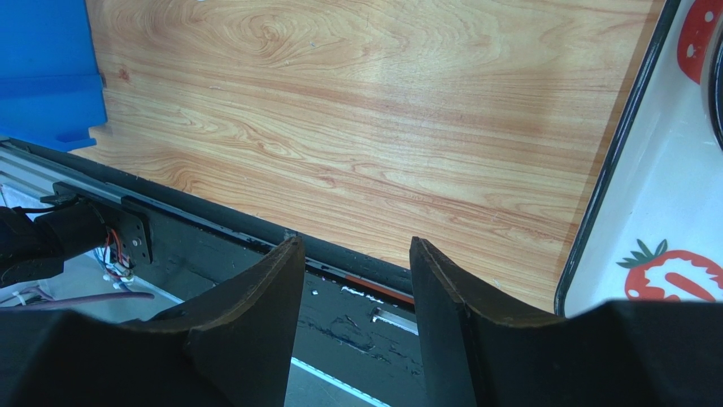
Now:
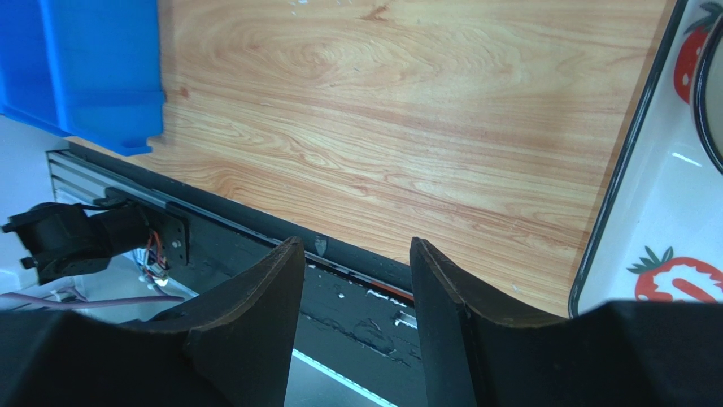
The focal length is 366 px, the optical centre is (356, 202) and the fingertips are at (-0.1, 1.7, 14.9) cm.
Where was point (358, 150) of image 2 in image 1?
[321, 137]
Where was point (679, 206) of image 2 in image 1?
[677, 195]
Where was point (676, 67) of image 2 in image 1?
[681, 36]
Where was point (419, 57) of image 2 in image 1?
[382, 29]
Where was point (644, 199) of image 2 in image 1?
[639, 187]
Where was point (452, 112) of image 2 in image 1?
[422, 92]
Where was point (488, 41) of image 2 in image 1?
[461, 8]
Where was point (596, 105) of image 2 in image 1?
[586, 82]
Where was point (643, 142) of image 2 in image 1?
[640, 124]
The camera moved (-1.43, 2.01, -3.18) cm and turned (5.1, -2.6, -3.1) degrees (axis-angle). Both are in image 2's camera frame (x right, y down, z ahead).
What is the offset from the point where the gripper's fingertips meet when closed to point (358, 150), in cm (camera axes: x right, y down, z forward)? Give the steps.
Match in image 1: (321, 137)
Lens distortion: small
Without the rotation = (321, 137) rotated by (-5.1, 2.6, 3.1) degrees = (341, 169)
Shift in y = 169 - 150 = 19 px
Pixels from centre = 169 - 202 = -33 px
Depth = (focal length × move down - pixels from centre × move ahead) / shift = (366 × 2.01 - (-33) × (-3.18)) / 19 = (735.66 - 104.94) / 19 = 630.72 / 19 = 33.2 cm
Right of the camera = (x - centre x) × depth / focal length = (358 - 356) × 33.2 / 366 = 0.2 cm
Down from the camera = (y - centre y) × depth / focal length = (150 - 202) × 33.2 / 366 = -4.7 cm
From the fingertips = (right, down, depth) - fingertips = (0.2, -4.7, 33.2) - (-0.1, 1.7, 14.9) = (0.3, -6.4, 18.3) cm
Would closing now pinch that exact spot? no
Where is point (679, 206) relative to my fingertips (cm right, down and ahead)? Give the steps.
Match in image 1: (677, 195)
Lens distortion: small
Without the rotation = (677, 195) rotated by (-5.1, 2.6, 3.1) degrees = (708, 247)
Shift in y = 247 - 206 = 41 px
Pixels from centre = 247 - 202 = 45 px
Depth = (focal length × move down - pixels from centre × move ahead) / shift = (366 × 2.01 - 45 × (-3.18)) / 41 = (735.66 - (-143.1)) / 41 = 878.76 / 41 = 21.4 cm
Right of the camera ≈ 19.2 cm
Down from the camera ≈ 0.3 cm
From the fingertips = (right, down, depth) - fingertips = (19.2, 0.3, 21.4) - (-0.1, 1.7, 14.9) = (19.3, -1.4, 6.5) cm
Would closing now pinch that exact spot? no
